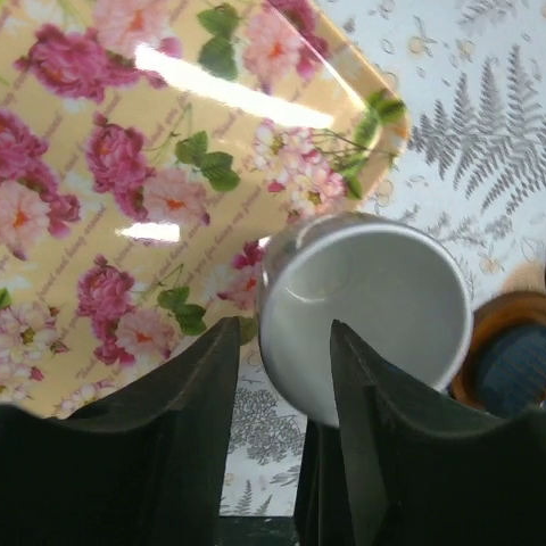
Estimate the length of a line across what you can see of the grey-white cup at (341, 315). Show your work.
Actual size ≈ 6.5 cm
Edges: (259, 344), (461, 274)
Size in the image = sqrt((461 - 259)^2 + (344 - 274)^2) = 214 px
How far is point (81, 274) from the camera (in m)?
0.233
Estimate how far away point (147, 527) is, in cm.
6.4
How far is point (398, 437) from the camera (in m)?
0.060
